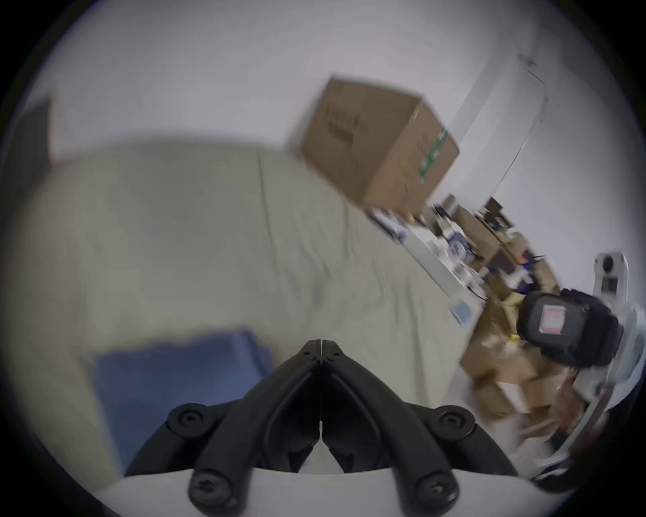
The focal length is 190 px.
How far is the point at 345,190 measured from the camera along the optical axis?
782 millimetres

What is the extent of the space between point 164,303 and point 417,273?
0.631 metres

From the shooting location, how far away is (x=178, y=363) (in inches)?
6.07

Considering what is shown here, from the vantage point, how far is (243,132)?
790mm

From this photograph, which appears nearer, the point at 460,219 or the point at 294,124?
the point at 294,124

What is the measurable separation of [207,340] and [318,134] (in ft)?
3.424

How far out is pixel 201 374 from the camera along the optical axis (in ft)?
0.528

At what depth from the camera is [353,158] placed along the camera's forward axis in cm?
73.0

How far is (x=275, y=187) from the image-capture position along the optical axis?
1.750 ft

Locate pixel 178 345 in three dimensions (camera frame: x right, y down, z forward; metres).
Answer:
(-0.172, 0.102, 0.169)

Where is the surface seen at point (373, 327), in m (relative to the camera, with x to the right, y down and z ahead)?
(0.092, 0.124, 0.328)

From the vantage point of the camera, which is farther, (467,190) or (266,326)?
(467,190)

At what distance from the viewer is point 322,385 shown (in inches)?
3.23

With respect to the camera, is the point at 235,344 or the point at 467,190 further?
the point at 467,190

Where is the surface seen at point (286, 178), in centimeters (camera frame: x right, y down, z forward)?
(-12.9, -28.1, 62.2)

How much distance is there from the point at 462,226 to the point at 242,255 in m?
1.625

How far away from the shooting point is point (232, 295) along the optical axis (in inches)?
10.03

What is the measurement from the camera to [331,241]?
0.464m

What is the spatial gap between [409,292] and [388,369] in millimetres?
240

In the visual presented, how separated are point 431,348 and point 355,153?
0.746m

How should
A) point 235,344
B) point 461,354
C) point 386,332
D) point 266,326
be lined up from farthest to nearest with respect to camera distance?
point 461,354
point 386,332
point 266,326
point 235,344

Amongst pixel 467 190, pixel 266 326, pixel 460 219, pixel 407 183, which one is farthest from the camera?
pixel 467 190

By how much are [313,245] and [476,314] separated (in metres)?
0.679
